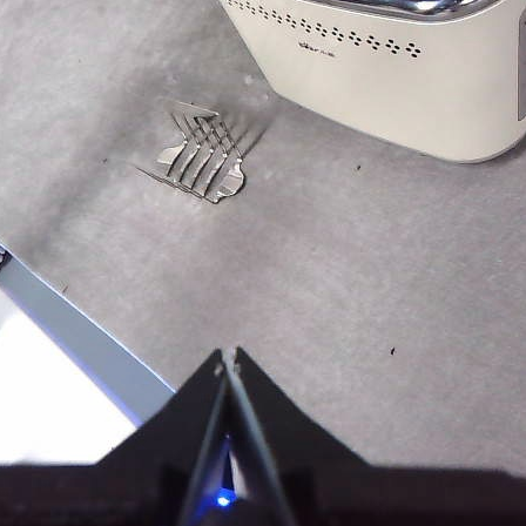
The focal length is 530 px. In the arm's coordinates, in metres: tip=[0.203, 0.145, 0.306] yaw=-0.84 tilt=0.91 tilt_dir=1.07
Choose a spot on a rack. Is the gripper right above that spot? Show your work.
Rack: pixel (199, 154)
Where the gripper would land: (393, 482)
Offset right in the image: about -0.151 m
Offset up in the image: about 0.315 m
Image right, in the arm's axes = (cos(yaw), sin(yaw)) = (cos(-0.84), sin(-0.84)) = (0.667, -0.745)
Image up, in the arm's axes = (-sin(yaw), cos(yaw)) = (0.745, 0.667)
Move = offset right * image right + offset up * image up = -0.151 * (0.667, -0.745) + 0.315 * (0.745, 0.667) = (0.134, 0.323) m
New position = tip + move = (0.203, 0.145) + (0.134, 0.323) = (0.337, 0.468) m
Distance to move = sqrt(0.134^2 + 0.323^2) = 0.350 m
Lined up (within 0.02 m)? 0.350 >= 0.02, so no
